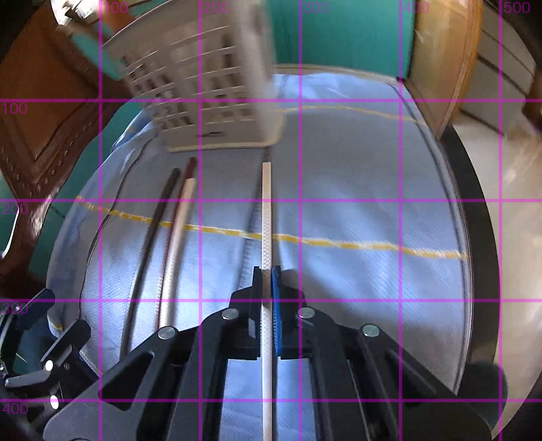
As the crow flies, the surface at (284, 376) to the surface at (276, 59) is 1.684 m.
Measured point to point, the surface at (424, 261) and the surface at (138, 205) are 0.256 m apart.
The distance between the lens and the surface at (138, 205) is 0.185 m.
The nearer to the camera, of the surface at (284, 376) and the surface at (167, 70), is the surface at (284, 376).
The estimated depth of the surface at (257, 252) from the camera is 0.141 m.
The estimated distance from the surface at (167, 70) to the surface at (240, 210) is 0.137 m.
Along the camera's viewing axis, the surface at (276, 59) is 1.198 m out.
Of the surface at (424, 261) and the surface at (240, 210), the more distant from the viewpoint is the surface at (240, 210).
